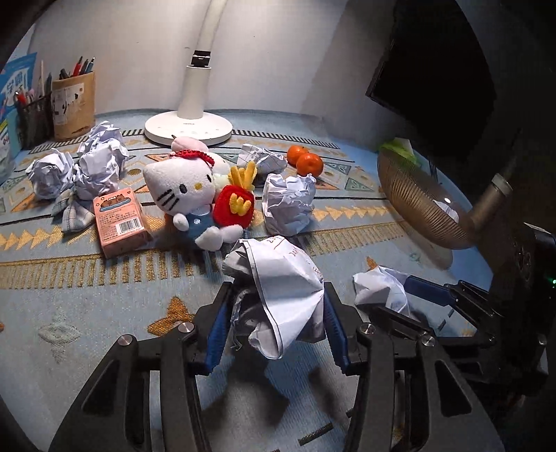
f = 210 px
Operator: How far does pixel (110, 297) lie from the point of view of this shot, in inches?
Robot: 4.5
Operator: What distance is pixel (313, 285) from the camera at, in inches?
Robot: 3.9
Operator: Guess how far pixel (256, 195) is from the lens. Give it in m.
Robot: 0.248
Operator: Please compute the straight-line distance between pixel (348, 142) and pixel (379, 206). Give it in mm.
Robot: 329
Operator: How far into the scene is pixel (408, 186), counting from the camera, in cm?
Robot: 25.5
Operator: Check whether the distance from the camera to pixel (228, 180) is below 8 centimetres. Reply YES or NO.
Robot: NO
